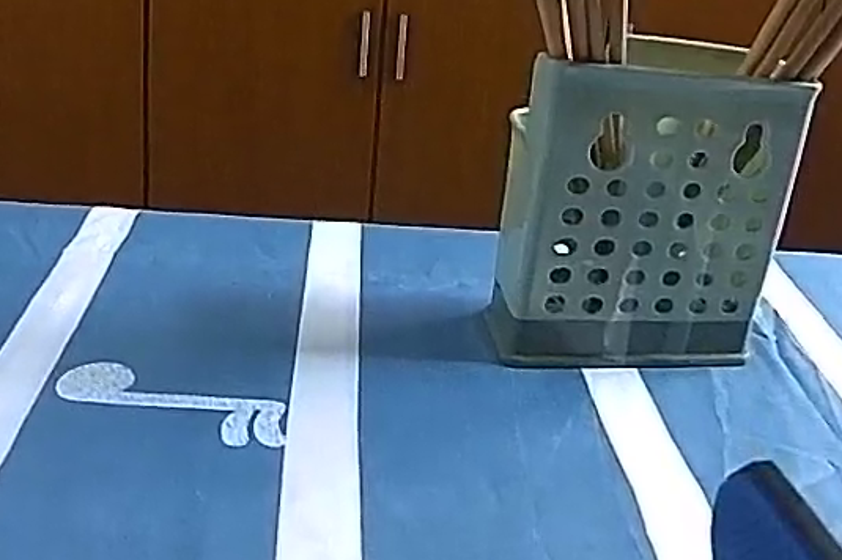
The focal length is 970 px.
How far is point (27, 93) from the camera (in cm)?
149.6
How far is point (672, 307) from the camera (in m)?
0.42
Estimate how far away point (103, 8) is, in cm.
145.1
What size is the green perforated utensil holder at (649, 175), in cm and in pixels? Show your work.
Actual span ≈ 15.0 cm
Edges: (633, 363), (672, 40)
Span in the image = √((672 - 633)² + (363 - 40)²) = 325 px
